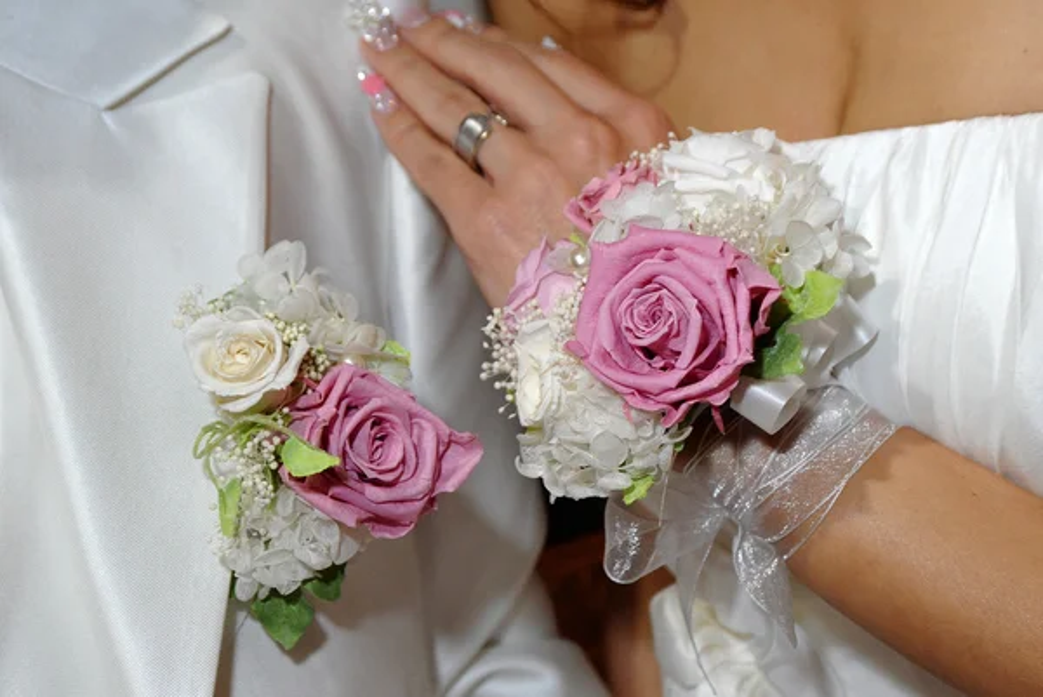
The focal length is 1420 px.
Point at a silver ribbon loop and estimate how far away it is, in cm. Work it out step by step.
Location: (816, 362)
Edges: (750, 419), (861, 315)
Apparent size = sqrt((861 - 750)^2 + (419 - 315)^2) = 152 px
Real size: about 4.7 cm
Distance = focal length * real size / apparent size = 1420 * 4.7 / 152 = 43.9 cm
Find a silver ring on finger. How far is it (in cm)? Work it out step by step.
Location: (475, 136)
Edges: (463, 159), (491, 110)
Apparent size = sqrt((491 - 463)^2 + (159 - 110)^2) = 56 px
Real size: about 2.2 cm
Distance = focal length * real size / apparent size = 1420 * 2.2 / 56 = 55.8 cm
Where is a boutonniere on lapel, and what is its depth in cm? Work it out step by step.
Location: (308, 437)
Edges: (277, 245), (332, 600)
Apparent size = sqrt((332 - 277)^2 + (600 - 245)^2) = 359 px
Real size: about 11.4 cm
Distance = focal length * real size / apparent size = 1420 * 11.4 / 359 = 45.1 cm
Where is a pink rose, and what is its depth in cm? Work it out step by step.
Location: (671, 318)
Edges: (571, 350), (777, 284)
Apparent size = sqrt((777 - 571)^2 + (350 - 284)^2) = 216 px
Real size: about 6.2 cm
Distance = focal length * real size / apparent size = 1420 * 6.2 / 216 = 40.8 cm
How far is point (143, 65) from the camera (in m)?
0.508
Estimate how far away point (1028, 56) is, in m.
0.445
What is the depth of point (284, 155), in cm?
53.1
